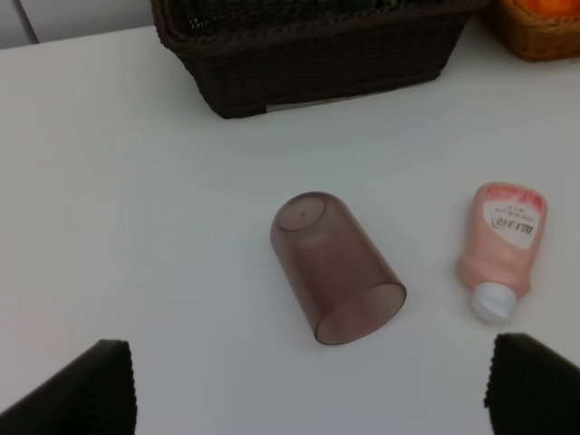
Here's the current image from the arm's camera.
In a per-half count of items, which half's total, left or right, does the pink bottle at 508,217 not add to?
left
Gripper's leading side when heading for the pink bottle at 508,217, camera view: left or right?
right
